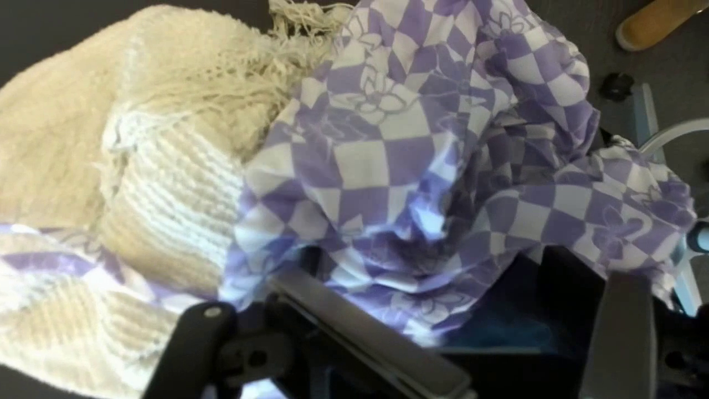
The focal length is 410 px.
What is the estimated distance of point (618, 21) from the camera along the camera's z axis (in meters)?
1.06

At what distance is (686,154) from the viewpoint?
1.13 m

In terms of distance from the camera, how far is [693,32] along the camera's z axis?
109.4 cm

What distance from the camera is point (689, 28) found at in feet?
3.58

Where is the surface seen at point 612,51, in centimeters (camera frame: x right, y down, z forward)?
(67.1, -39.5, 106.6)

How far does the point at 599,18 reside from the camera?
1.06m

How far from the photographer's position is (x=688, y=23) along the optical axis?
1.09 metres

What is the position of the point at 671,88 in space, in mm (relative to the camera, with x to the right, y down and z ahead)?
(855, -306, 1104)

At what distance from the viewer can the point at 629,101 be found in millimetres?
1069

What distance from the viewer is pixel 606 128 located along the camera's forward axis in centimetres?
109.4

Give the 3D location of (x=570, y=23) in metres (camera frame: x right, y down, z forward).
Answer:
(0.553, -0.460, 1.050)

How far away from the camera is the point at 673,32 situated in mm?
1086
